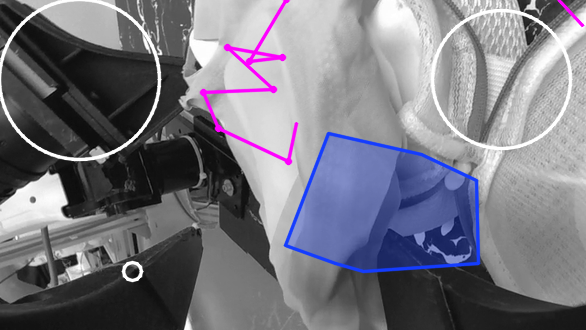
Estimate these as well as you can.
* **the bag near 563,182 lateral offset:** 12.3 centimeters right.
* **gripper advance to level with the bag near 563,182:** 2.0 centimeters.
